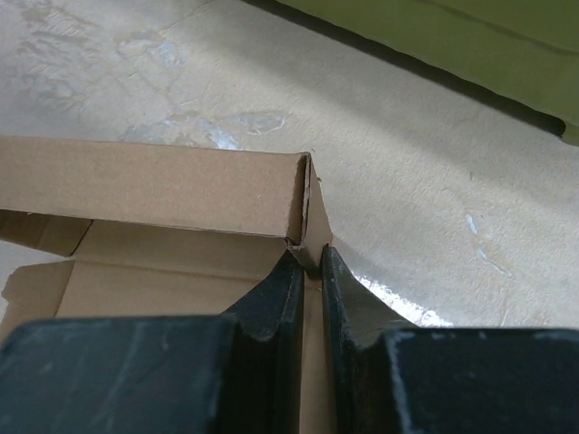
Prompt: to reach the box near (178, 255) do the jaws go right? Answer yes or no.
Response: no

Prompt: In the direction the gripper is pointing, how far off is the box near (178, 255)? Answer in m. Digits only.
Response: 0.016

